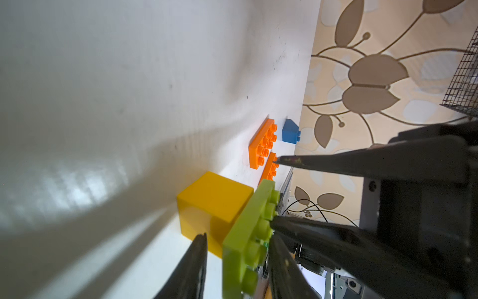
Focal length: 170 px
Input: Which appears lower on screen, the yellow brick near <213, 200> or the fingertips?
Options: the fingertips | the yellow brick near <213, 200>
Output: the fingertips
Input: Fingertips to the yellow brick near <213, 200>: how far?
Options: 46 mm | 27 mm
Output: 27 mm
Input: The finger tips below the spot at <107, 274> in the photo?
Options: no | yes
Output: no
